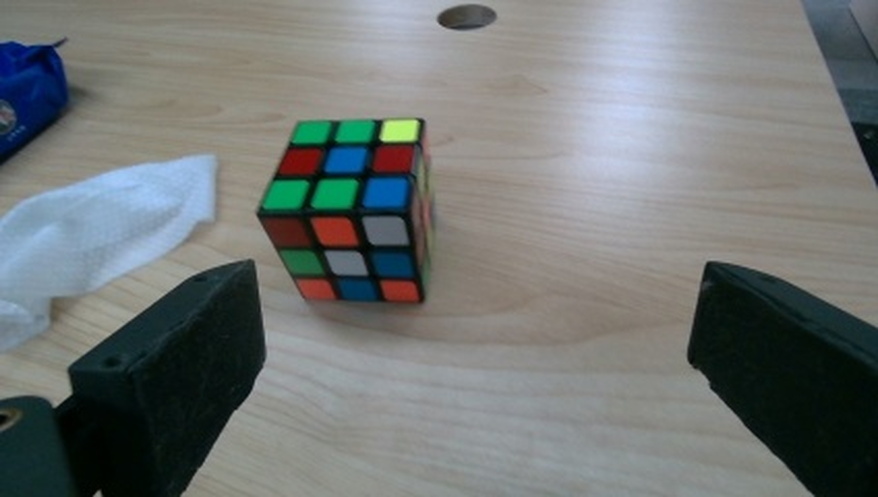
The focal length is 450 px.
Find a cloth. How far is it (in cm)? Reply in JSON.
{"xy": [92, 228], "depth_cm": 22.8}
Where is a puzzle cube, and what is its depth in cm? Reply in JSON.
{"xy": [346, 210], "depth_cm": 15.8}
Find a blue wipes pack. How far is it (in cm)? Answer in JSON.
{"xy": [32, 67], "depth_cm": 30.1}
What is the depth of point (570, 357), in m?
0.177
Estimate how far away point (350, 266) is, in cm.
18.0
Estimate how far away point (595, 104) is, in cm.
28.2
